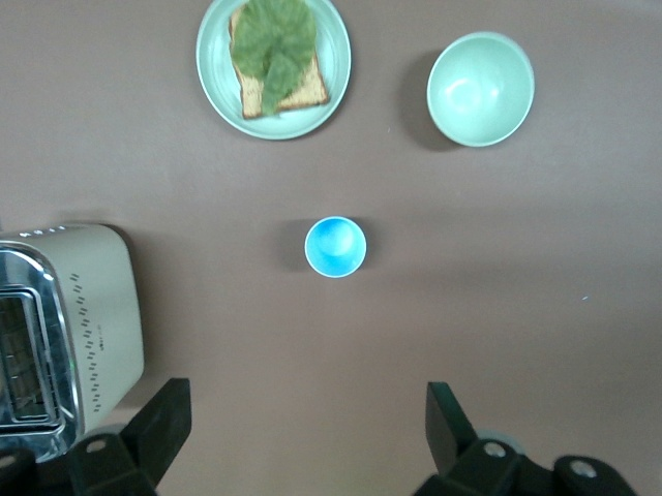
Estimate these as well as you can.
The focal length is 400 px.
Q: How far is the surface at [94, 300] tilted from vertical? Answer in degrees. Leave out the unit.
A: 1
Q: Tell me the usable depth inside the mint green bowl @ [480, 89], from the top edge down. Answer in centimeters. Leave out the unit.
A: 3.6
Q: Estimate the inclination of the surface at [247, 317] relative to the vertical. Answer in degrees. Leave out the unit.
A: 90
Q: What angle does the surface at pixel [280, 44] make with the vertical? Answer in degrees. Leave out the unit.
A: 82
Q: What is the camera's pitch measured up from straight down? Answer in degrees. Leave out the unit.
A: 10
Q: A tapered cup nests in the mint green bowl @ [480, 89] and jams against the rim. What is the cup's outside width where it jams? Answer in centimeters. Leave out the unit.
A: 12.7
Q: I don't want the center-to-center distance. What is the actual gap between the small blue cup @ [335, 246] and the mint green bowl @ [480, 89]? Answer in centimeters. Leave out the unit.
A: 16.8
